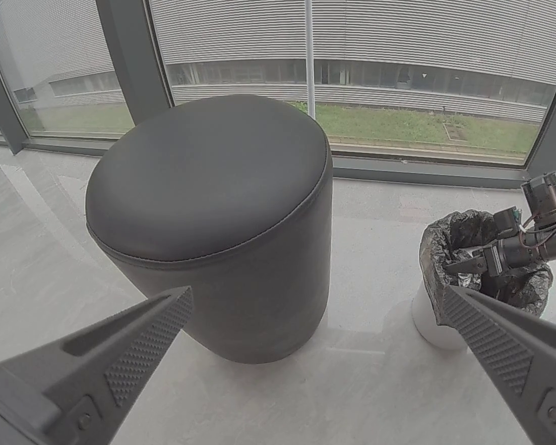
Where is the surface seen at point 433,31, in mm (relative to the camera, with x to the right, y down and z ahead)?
(423, -510, 507)

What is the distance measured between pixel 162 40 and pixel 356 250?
0.936 meters

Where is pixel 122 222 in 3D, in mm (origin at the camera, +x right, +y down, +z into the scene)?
(-147, 5, 234)

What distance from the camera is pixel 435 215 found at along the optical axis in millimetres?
725

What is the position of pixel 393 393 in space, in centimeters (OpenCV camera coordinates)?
(21.7, 36.0, 46.9)

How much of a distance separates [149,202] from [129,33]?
76.1 centimetres

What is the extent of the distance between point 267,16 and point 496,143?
0.882m

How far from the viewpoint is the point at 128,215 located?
0.778ft

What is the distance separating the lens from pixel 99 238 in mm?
237

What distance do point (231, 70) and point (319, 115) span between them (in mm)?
336

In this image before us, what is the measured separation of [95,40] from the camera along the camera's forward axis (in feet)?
2.537

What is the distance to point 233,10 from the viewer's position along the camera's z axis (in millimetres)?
615

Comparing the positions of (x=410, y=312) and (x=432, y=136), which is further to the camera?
(x=432, y=136)

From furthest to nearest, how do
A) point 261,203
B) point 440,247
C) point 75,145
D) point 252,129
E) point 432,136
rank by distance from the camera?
point 75,145
point 432,136
point 440,247
point 252,129
point 261,203

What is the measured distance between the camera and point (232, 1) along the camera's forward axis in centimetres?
59.3

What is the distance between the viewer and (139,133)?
13.36 inches

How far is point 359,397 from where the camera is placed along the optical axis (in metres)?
0.477

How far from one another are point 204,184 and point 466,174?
882mm

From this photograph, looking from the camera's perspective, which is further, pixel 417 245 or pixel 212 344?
pixel 417 245

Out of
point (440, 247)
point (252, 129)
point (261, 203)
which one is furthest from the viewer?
point (440, 247)

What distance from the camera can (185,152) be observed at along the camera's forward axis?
290 mm

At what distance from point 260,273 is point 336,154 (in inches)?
29.33

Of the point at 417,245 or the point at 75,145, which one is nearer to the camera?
the point at 417,245
